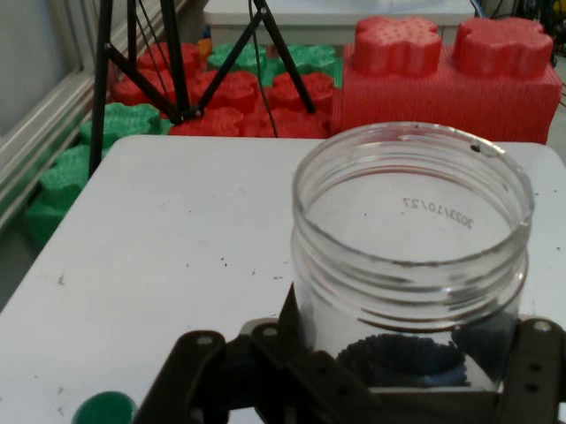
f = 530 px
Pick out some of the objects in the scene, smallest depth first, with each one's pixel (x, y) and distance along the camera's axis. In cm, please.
- red toy block: [409, 46], 74.9 cm
- red toy block: [499, 82], 74.9 cm
- green toy block: [63, 183], 78.9 cm
- green toy block: [42, 219], 79.9 cm
- black tripod: [182, 110], 91.3 cm
- red toy block: [289, 123], 91.5 cm
- red toy block: [222, 122], 91.9 cm
- red toy block: [335, 124], 91.9 cm
- green toy block: [121, 120], 93.5 cm
- green toy block: [165, 124], 96.4 cm
- red toy block: [320, 87], 102.2 cm
- red toy block: [238, 90], 102.2 cm
- red toy block: [126, 92], 102.6 cm
- green toy block: [338, 75], 111.2 cm
- green toy block: [316, 58], 112.4 cm
- green toy block: [247, 59], 114.9 cm
- green toy block: [269, 72], 116.8 cm
- red toy block: [190, 53], 118.3 cm

